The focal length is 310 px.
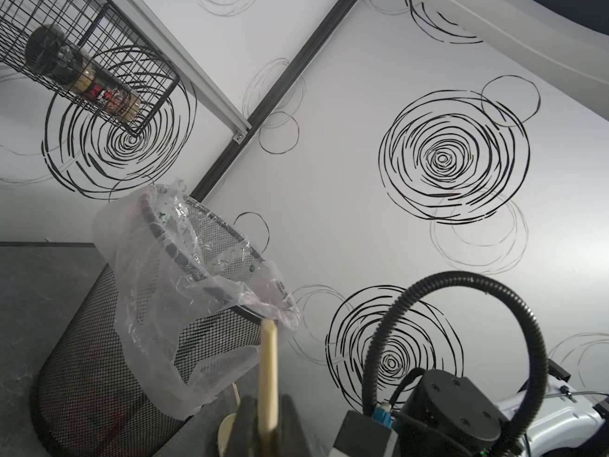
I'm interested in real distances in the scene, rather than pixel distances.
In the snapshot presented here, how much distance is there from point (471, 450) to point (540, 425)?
8.16 inches

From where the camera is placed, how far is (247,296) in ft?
0.90

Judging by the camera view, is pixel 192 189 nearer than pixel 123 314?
No

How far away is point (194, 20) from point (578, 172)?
2.818ft

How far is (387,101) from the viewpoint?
84.3cm

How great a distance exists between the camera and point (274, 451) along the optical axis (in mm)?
72

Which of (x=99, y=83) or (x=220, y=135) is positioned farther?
(x=220, y=135)

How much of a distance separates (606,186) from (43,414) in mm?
1075

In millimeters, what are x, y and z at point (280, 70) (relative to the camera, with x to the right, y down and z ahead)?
(-70, -407, 849)

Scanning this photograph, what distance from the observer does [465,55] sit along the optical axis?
0.82 meters

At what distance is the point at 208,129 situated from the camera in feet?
2.48

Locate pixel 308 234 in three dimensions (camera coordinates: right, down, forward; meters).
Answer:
(0.005, 0.017, 0.853)

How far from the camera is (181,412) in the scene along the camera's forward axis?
301mm

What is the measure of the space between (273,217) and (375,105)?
15.23 inches

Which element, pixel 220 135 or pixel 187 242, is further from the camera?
pixel 220 135

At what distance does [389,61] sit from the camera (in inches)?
33.44

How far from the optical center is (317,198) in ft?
2.81
